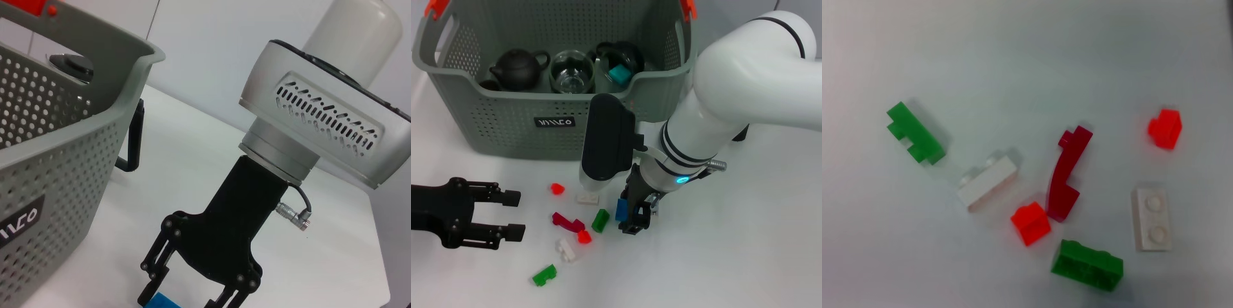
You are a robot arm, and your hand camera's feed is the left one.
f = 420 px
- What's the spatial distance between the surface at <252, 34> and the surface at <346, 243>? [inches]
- 18.6 in
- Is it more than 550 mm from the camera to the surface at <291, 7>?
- yes
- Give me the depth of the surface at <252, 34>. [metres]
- 0.885 m
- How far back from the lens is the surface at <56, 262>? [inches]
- 12.9 in
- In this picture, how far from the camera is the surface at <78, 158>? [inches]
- 10.7 in
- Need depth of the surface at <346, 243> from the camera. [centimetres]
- 62.9 cm
